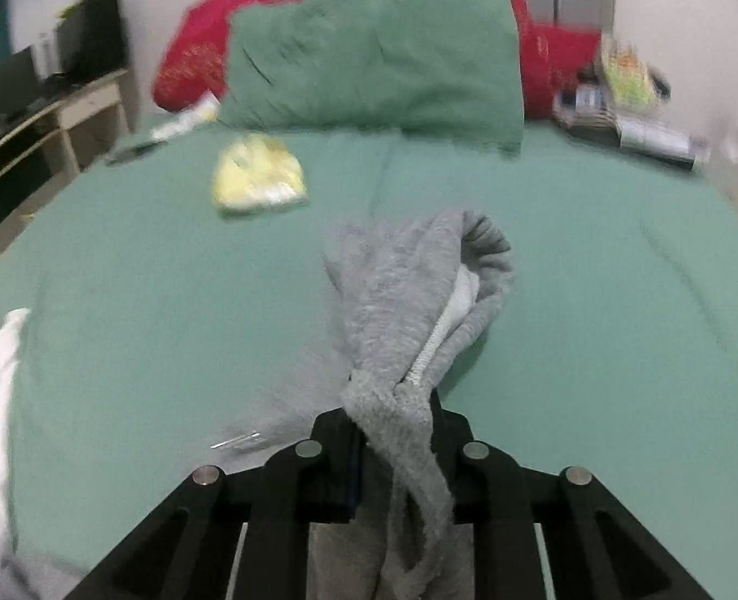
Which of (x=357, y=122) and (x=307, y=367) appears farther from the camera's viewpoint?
(x=357, y=122)

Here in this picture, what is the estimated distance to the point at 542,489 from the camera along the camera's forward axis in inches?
2.47

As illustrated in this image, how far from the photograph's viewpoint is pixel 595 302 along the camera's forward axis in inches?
8.39

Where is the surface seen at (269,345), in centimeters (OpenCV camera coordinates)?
(-6.3, 2.8, 20.6)

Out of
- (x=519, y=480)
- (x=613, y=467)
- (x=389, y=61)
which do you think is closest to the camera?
(x=519, y=480)

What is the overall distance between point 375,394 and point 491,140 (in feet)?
1.503

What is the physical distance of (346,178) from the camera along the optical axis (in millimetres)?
355

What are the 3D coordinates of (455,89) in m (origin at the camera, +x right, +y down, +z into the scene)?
(0.118, -0.300, 0.400)

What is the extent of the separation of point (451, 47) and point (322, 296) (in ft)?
1.354

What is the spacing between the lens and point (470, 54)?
37.2cm

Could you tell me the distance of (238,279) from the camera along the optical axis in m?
0.252

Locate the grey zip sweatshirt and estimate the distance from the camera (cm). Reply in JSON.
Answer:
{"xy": [420, 310], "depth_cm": 13.2}

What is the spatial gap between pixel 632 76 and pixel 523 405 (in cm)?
76.1

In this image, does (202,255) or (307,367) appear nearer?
(307,367)

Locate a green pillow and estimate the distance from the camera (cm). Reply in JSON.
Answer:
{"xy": [382, 47], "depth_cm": 40.6}

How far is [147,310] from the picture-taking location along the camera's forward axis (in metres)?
0.235

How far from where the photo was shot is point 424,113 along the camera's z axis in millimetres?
434

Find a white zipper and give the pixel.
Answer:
(434, 336)

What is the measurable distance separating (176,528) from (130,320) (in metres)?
0.238

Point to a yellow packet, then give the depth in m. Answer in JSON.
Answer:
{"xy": [257, 178], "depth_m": 0.334}

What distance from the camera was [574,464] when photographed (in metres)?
0.137
